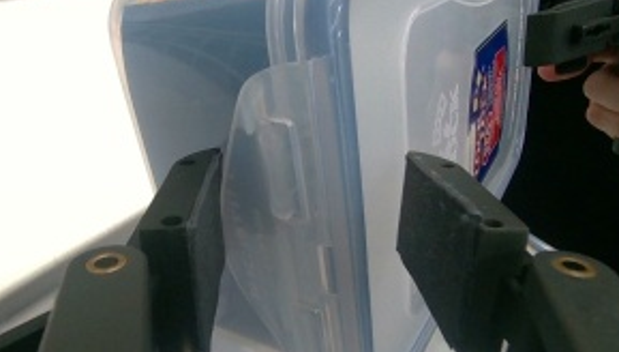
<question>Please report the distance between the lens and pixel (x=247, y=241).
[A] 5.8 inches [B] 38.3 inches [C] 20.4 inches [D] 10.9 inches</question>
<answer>A</answer>
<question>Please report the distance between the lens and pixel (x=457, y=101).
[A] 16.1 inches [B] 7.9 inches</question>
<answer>B</answer>
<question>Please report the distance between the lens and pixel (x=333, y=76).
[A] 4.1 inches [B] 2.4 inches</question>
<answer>A</answer>
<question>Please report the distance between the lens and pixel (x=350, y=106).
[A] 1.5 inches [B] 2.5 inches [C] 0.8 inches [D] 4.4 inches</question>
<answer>D</answer>
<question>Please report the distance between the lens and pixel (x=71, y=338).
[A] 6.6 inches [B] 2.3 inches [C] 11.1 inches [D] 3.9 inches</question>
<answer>B</answer>
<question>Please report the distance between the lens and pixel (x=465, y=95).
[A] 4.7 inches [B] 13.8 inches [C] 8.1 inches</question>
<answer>C</answer>
